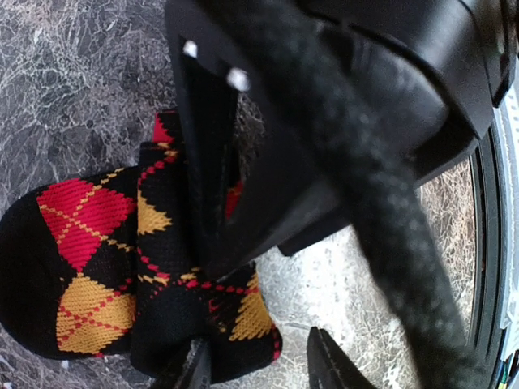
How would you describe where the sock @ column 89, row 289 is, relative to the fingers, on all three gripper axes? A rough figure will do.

Left: 62 millimetres, up: 21 millimetres, forward: 1 millimetre.

